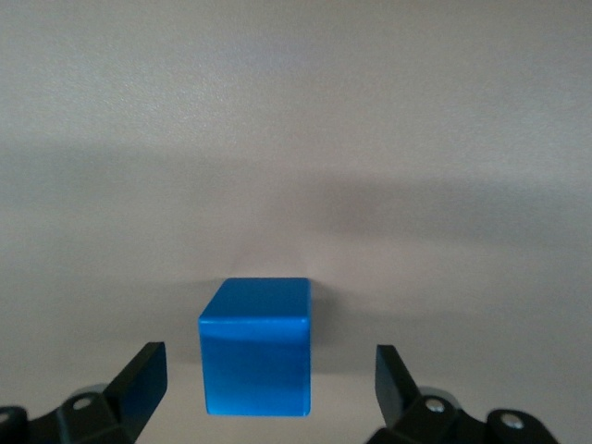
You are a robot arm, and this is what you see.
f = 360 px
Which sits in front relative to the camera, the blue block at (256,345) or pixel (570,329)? The blue block at (256,345).
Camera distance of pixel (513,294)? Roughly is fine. 20 cm.
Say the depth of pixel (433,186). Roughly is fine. 19 cm.
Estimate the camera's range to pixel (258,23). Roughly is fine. 17 cm.
